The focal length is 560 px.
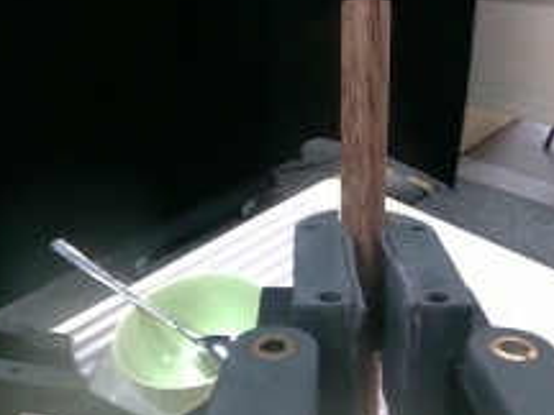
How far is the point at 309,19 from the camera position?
1673mm

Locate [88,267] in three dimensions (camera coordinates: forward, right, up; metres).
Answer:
(0.449, -0.148, -0.048)

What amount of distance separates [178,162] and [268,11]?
49.3cm

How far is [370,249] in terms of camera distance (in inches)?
3.68

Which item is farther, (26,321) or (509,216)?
(509,216)

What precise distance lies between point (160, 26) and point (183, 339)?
110.6 cm

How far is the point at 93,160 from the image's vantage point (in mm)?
1401

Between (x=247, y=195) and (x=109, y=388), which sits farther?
(x=247, y=195)

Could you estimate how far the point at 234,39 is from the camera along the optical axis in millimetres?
1536

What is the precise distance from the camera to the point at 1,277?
1.359 m

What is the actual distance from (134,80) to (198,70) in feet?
0.597

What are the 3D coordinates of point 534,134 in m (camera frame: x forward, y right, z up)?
(2.073, 0.984, 0.279)

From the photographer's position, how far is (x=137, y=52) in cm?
138.0

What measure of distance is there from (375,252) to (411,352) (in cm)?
2.3

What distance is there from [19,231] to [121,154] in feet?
0.996

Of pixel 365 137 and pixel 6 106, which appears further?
pixel 6 106

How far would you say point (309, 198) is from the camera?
2.219 ft

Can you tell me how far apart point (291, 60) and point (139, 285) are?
1.223m

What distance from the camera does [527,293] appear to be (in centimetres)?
48.0

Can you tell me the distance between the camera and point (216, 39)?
4.930 feet

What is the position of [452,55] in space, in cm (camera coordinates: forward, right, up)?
(138.1, 44.1, 38.2)

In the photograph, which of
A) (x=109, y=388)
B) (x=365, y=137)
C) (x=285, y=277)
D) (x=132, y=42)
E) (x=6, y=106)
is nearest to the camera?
(x=365, y=137)

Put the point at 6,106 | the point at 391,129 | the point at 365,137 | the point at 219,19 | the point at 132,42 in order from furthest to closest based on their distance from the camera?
the point at 391,129 > the point at 219,19 > the point at 132,42 > the point at 6,106 > the point at 365,137
